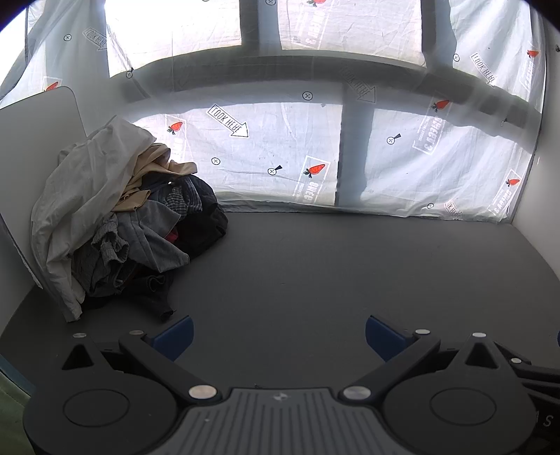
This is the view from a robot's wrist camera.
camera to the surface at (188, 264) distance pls 0.671 m
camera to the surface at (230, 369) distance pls 0.434 m
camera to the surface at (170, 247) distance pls 0.585 m
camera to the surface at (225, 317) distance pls 0.532 m
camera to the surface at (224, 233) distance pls 0.765 m
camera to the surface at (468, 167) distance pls 0.689 m
